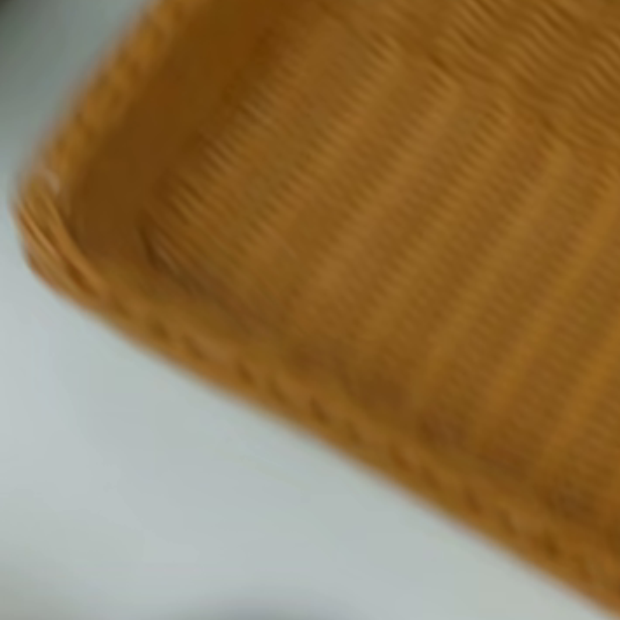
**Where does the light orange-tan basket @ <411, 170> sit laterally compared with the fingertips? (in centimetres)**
right by 7.6 centimetres

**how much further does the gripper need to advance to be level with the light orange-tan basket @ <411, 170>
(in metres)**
approximately 0.287 metres

